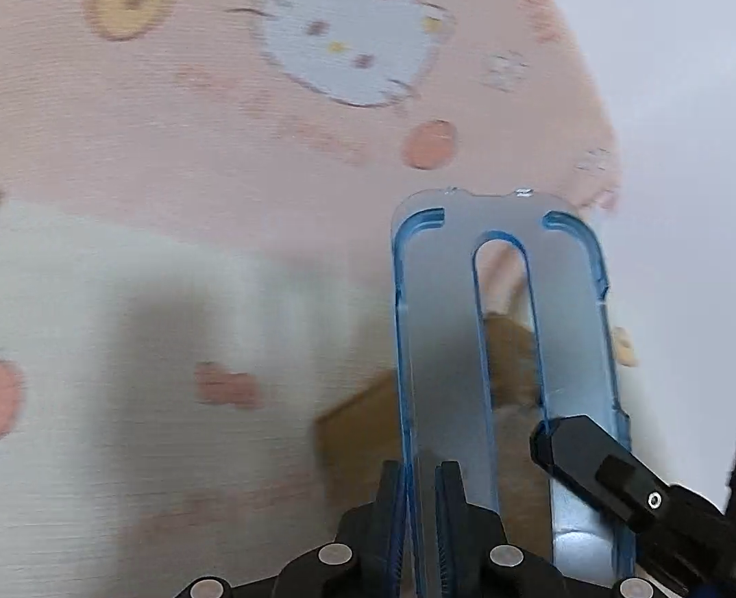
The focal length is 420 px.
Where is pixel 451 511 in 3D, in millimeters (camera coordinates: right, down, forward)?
(20, 51, 92)

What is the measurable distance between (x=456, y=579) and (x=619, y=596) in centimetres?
3.4

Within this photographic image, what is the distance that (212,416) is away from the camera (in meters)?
0.30

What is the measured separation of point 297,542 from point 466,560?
0.843 ft

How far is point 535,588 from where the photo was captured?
5.9cm

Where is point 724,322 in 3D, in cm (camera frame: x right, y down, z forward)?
(52.9, 1.1, 46.6)

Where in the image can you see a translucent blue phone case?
[436, 335]

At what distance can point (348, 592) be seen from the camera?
6.8cm

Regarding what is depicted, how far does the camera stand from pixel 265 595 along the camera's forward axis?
6.7 centimetres

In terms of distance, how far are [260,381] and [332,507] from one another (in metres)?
0.12

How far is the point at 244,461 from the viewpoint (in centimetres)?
29.5

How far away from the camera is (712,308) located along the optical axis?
0.49m

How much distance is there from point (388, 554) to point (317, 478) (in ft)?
0.87

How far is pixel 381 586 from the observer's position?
69 mm

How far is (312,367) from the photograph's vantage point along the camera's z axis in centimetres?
38.3
